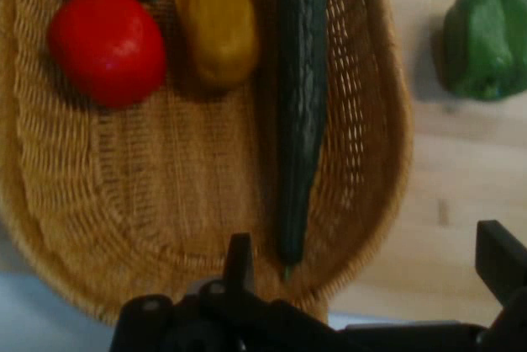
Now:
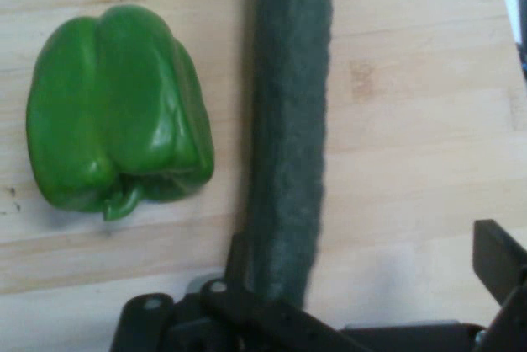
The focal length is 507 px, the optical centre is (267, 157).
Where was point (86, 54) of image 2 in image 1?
[498, 1]
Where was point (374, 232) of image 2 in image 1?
out of view
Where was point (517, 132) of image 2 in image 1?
out of view
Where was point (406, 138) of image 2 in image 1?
out of view
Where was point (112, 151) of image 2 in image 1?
[514, 52]
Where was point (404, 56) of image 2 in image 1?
out of view
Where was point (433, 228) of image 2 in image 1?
out of view
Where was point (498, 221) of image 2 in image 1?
out of view
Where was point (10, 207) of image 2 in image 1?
hidden
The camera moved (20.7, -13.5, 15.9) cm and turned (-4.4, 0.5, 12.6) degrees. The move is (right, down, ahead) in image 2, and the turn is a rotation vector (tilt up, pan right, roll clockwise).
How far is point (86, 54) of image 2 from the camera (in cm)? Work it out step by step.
In image 1: (498, 1)
Lens distortion: small
With the camera's turn undone = (498, 1) rotated by (4.4, -0.5, -12.6) degrees = (455, -90)
Shift in x = 455 - 86 = 369 px
Pixels from centre = 455 - 267 = 188 px
Depth = (focal length × move right - pixels from centre × move ahead) / shift = (507 × 20.7 - 188 × 15.9) / 369 = (10494.9 - 2989.2) / 369 = 7505.7 / 369 = 20.3 cm
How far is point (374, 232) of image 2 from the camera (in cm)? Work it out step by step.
In image 1: out of view, so can't triangulate
Depth by eye ≈ 24.9 cm
